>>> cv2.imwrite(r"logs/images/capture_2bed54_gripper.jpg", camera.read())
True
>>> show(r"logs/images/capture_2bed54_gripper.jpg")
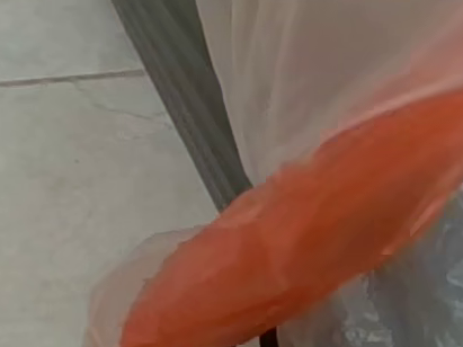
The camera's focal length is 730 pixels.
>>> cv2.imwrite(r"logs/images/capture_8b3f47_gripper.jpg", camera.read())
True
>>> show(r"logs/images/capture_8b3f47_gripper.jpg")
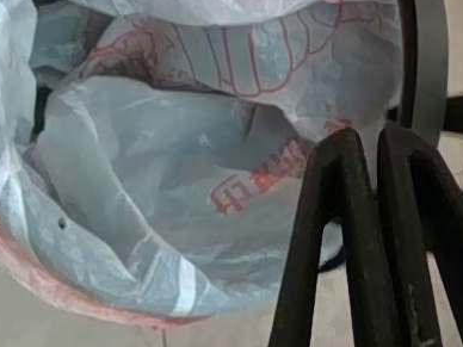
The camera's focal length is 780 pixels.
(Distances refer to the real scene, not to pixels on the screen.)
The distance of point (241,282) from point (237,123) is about ten centimetres.
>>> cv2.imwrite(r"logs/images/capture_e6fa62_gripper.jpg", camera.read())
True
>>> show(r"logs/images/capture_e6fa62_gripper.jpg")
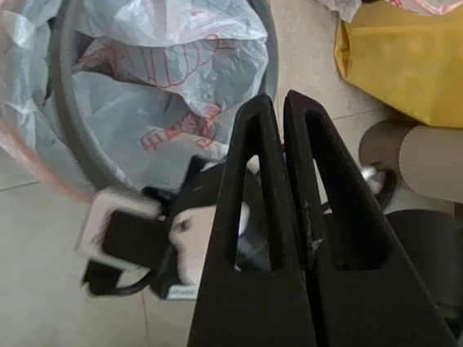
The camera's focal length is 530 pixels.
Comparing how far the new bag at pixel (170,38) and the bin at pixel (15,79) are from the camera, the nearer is the bin.
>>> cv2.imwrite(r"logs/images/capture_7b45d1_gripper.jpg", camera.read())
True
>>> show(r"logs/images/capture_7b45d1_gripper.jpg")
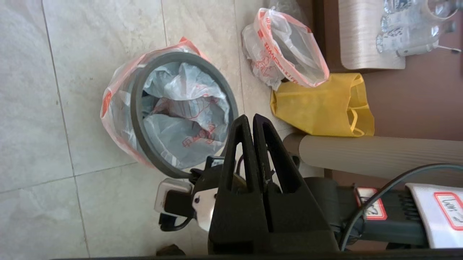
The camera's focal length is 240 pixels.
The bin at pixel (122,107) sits forty-three centimetres from the camera.
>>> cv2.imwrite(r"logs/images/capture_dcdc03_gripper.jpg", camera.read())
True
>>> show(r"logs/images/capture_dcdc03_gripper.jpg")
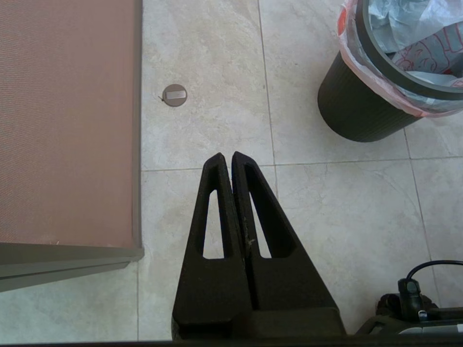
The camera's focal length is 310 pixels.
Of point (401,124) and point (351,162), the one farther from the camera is point (351,162).
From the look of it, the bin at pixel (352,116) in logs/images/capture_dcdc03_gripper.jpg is sixty-four centimetres from the camera.
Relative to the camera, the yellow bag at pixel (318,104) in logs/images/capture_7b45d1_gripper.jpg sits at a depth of ninety-one centimetres.
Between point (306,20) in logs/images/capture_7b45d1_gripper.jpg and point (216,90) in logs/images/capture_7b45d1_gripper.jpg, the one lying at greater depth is point (306,20) in logs/images/capture_7b45d1_gripper.jpg.
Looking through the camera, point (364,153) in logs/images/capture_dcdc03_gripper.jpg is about seventy-three centimetres away.
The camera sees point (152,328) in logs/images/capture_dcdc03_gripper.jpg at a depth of sixty-two centimetres.
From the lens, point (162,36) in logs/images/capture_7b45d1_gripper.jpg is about seventy-five centimetres away.
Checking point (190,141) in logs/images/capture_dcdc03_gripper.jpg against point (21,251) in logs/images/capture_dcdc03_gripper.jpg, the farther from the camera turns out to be point (190,141) in logs/images/capture_dcdc03_gripper.jpg.
